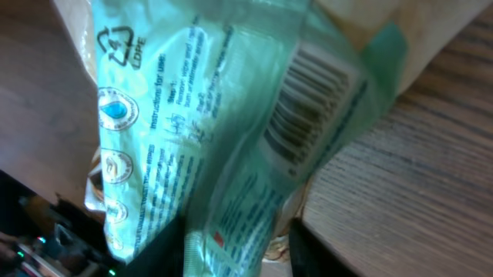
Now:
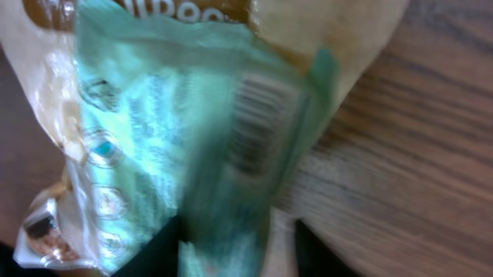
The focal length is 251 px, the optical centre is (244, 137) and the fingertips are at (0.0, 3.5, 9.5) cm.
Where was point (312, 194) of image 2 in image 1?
[367, 167]
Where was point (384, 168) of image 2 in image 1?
[462, 137]
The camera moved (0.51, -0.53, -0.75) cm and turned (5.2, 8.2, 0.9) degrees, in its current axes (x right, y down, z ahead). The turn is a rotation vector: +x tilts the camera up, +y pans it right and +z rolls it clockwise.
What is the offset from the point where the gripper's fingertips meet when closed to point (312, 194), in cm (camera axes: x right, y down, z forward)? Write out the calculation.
Same point in image 1: (367, 167)
Lens distortion: small
Corrected for the turn = (367, 167) rotated by (-5.2, -8.2, -0.9) degrees = (327, 186)
Shift in x = 327 - 312 = 15 px
Pixels from centre = 327 - 244 = 83 px
Depth = (focal length * move right - pixels from centre * move ahead) / shift = (251 * 0.51 - 83 * (-0.75)) / 15 = (128.01 - (-62.25)) / 15 = 190.26 / 15 = 12.7 cm
Right of the camera = (x - centre x) * depth / focal length = (312 - 244) * 12.7 / 251 = 3.4 cm
Down from the camera = (y - centre y) * depth / focal length = (194 - 137) * 12.7 / 251 = 2.9 cm
From the fingertips = (right, down, depth) - fingertips = (3.4, 2.9, 12.7) - (0.0, 3.5, 9.5) = (3.4, -0.6, 3.2) cm
Between the fingers? no
